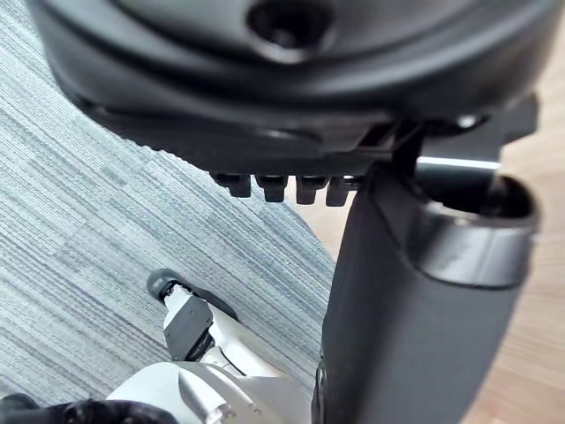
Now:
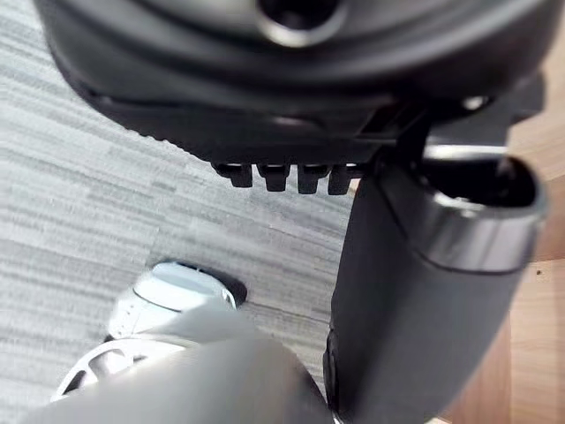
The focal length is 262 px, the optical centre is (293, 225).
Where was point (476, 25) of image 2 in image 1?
moved
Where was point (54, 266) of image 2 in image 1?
out of view
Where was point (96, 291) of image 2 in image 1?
out of view
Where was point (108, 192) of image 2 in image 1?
[45, 166]
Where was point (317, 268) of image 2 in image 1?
[250, 328]
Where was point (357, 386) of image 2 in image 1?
on the gripper
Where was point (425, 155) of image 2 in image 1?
moved
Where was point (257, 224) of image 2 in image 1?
[199, 254]
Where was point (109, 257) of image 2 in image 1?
[19, 237]
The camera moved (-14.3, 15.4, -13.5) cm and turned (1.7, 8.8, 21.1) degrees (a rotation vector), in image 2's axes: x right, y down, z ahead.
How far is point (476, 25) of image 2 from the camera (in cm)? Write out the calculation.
In image 1: it moved, so can't triangulate
Estimated depth ≈ 3.4 cm
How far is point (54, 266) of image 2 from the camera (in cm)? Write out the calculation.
In image 1: out of view, so can't triangulate
Estimated depth ≈ 47.6 cm
